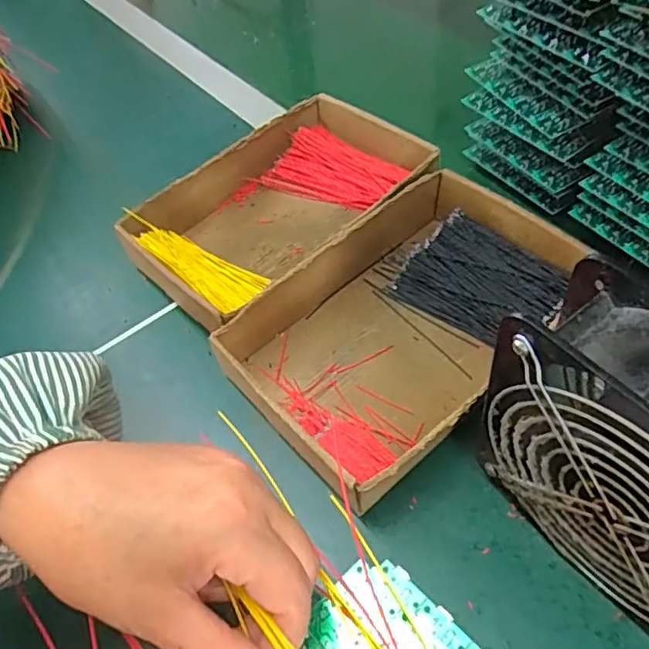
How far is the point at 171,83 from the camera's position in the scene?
2.273ft

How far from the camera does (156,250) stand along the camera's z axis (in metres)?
0.470

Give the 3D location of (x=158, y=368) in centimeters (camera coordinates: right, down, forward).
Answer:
(-12.3, 3.3, 44.1)

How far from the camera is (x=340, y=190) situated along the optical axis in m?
0.520

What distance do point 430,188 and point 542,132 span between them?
0.092 metres

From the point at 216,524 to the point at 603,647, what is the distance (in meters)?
0.219

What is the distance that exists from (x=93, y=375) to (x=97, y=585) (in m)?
0.097

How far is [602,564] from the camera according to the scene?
291mm

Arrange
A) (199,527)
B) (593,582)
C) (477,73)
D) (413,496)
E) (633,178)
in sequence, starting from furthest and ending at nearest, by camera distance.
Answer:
(477,73)
(633,178)
(413,496)
(593,582)
(199,527)

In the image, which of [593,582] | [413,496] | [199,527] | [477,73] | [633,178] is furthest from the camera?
[477,73]

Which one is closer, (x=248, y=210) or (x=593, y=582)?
(x=593, y=582)

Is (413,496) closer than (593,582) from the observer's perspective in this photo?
No

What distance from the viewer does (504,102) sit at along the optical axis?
466 millimetres

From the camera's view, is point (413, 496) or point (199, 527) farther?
point (413, 496)

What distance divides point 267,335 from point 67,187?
344 millimetres

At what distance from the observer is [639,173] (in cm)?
41.4

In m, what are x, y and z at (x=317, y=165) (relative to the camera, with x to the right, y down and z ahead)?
(-0.006, -0.143, 0.534)

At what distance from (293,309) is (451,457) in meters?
0.151

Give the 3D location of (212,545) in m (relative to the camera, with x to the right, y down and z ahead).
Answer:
(-0.037, 0.074, 0.199)

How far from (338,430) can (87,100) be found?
528 millimetres

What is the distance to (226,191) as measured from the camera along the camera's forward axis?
1.753 feet

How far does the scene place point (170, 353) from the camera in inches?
17.68

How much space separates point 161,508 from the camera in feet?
0.657
